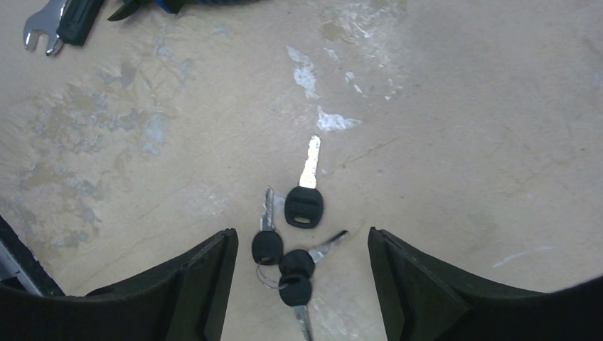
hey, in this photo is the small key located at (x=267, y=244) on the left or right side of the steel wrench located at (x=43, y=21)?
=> right
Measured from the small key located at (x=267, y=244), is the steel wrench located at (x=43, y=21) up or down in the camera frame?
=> up
